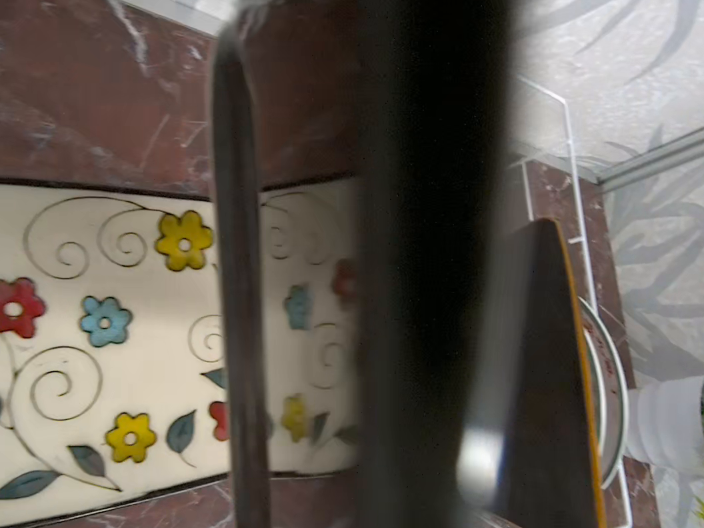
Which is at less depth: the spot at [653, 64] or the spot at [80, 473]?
spot at [80, 473]
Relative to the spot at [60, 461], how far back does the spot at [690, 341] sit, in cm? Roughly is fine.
57
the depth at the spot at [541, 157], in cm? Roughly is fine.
78
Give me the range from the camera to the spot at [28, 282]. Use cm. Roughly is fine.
28
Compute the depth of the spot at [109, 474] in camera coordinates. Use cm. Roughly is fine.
27
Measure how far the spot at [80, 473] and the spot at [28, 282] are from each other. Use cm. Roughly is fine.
13
